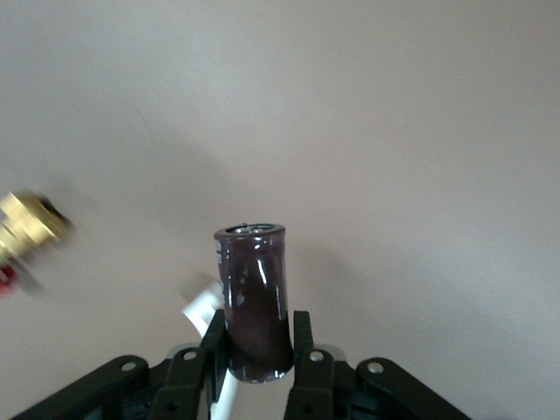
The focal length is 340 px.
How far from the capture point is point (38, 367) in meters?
0.283

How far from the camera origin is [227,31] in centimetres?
24.0

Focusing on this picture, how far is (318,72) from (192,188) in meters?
0.125

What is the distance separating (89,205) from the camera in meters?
0.263

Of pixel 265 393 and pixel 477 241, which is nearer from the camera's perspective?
pixel 477 241

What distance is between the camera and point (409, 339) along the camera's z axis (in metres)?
0.262

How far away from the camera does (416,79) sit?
9.34 inches

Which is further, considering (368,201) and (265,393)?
(265,393)

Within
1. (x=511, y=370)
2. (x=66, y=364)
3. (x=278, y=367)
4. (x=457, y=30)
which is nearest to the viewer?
(x=278, y=367)

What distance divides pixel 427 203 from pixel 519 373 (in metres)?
0.153

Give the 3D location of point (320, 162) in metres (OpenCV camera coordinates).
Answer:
(0.028, -0.038, 0.249)

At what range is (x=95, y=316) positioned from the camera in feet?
0.900

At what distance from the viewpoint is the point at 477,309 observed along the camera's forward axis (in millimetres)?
256

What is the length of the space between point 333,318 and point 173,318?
5.01 inches

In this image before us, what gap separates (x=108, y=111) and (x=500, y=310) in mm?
331

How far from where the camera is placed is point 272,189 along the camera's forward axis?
253 millimetres

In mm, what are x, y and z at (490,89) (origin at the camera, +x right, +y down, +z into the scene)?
(145, -87, 235)
